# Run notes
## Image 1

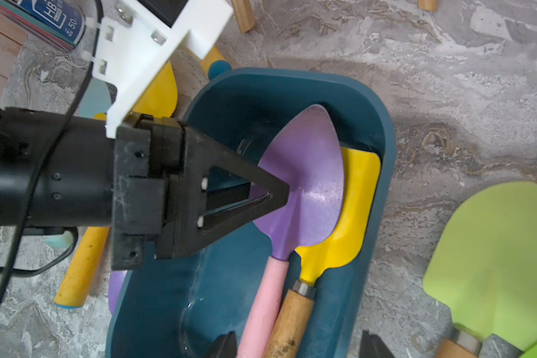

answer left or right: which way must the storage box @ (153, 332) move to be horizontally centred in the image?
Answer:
Right
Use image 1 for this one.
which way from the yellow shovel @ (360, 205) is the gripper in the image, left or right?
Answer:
Left
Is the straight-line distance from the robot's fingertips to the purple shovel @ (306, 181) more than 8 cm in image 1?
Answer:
Yes
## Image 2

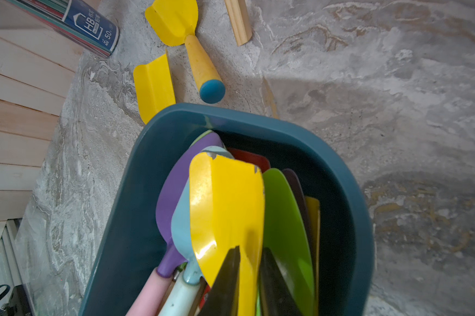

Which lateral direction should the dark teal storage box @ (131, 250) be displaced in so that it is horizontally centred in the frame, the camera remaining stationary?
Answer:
Right
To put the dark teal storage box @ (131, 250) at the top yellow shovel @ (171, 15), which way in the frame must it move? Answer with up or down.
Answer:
Up
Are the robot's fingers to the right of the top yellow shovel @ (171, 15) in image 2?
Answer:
Yes
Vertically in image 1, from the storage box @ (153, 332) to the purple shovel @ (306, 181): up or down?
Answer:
Up
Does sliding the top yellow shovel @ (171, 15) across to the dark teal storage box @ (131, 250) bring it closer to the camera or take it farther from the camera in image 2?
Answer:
Closer
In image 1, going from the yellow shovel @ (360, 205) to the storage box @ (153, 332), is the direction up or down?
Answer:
Down
